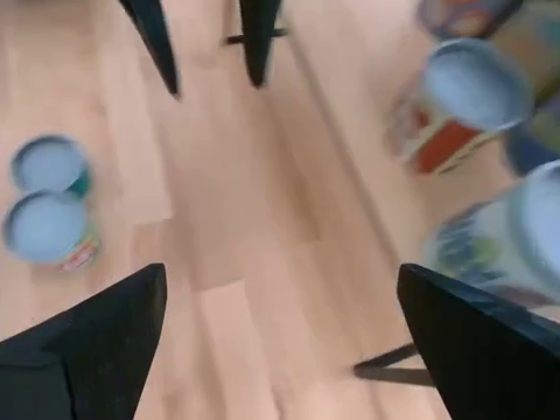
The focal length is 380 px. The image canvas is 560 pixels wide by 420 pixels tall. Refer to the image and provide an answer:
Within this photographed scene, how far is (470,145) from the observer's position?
0.23 meters

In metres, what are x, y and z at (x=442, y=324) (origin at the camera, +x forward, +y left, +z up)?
(0.090, -0.037, -0.026)

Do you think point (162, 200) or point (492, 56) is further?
point (162, 200)

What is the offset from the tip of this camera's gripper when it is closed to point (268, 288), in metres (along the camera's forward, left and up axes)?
(0.255, 0.014, -0.056)

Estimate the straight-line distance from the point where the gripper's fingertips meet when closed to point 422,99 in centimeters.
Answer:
16.7

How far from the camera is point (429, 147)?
0.808ft

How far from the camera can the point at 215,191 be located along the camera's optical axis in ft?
1.28

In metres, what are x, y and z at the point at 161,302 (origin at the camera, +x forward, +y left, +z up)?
(0.098, 0.031, -0.025)

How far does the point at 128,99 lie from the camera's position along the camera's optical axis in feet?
1.35

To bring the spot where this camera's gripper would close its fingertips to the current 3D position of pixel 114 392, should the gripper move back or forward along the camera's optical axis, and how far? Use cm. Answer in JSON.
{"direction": "back", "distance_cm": 3.8}

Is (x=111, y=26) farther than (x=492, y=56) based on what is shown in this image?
Yes

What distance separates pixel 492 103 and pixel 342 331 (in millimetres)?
232

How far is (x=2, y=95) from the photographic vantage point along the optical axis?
38.5 cm

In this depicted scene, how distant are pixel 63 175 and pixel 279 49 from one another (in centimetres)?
29.4

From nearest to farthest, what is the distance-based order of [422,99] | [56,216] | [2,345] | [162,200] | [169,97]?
[2,345]
[422,99]
[56,216]
[162,200]
[169,97]

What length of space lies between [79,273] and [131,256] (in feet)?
0.16

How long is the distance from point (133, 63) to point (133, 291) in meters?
0.42

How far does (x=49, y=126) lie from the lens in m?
0.38

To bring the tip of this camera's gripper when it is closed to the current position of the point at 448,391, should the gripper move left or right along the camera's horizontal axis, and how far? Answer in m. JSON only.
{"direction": "right", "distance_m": 0.036}

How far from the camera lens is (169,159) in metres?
0.39

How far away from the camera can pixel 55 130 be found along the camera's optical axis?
15.03 inches

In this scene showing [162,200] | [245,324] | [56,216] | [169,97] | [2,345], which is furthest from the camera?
[169,97]

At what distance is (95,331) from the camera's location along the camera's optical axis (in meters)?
0.06

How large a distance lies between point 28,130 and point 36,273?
155 millimetres

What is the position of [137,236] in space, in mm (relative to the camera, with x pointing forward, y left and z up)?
(358, 139, -26)

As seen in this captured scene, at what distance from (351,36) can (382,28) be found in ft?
0.10
